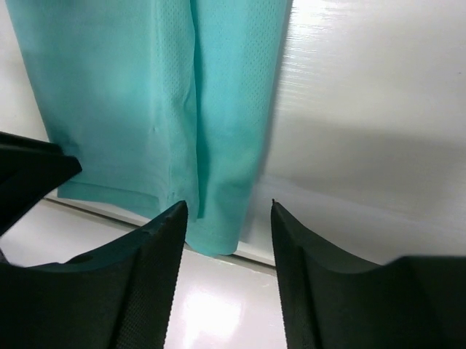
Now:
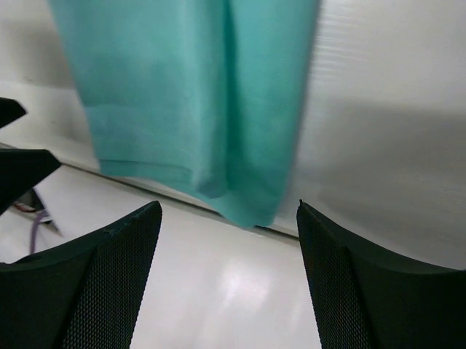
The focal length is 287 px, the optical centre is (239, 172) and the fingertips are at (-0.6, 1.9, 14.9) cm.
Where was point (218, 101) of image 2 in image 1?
[188, 133]
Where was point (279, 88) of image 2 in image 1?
[246, 122]
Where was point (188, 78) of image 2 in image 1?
[156, 109]
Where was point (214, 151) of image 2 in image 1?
[185, 176]
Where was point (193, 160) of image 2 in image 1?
[160, 187]
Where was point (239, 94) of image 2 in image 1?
[207, 126]
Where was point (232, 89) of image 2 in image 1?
[200, 120]
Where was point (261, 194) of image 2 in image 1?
[226, 220]
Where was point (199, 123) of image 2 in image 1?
[168, 149]
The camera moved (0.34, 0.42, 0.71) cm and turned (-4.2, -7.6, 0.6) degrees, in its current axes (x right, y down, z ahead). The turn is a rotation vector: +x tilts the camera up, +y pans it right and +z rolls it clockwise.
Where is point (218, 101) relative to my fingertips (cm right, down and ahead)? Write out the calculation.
Match in image 1: (188, 133)
Lens distortion: small, but the point shifts too little to triangulate reliably
Depth by eye: about 15.0 cm
Right of the camera = (x - centre x) * depth / focal length = (218 - 239) * 15.0 / 287 = -1.1 cm
Down from the camera = (y - centre y) * depth / focal length = (101 - 172) * 15.0 / 287 = -3.7 cm
Offset = (right, down, depth) - fingertips = (-1.1, -3.7, 15.0) - (-0.6, 1.9, 14.9) = (-0.5, -5.6, 0.1) cm
Between the fingers? no
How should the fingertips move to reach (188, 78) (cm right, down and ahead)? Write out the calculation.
Match in image 1: (156, 109)
Lens distortion: small
Without the rotation = (156, 109) rotated by (4.2, 7.6, -0.6) degrees = (194, 89)
Disparity in y = 89 - 78 = 11 px
Pixels from centre = 89 - 172 = -83 px
Depth = (focal length * move down - pixels from centre * move ahead) / disparity = (287 * 0.42 - (-83) * 0.71) / 11 = (120.54 - (-58.93)) / 11 = 179.47 / 11 = 16.3 cm
Right of the camera = (x - centre x) * depth / focal length = (188 - 239) * 16.3 / 287 = -2.9 cm
Down from the camera = (y - centre y) * depth / focal length = (78 - 172) * 16.3 / 287 = -5.3 cm
Offset = (right, down, depth) - fingertips = (-2.9, -5.3, 16.3) - (-0.6, 1.9, 14.9) = (-2.3, -7.2, 1.4) cm
Between the fingers? no
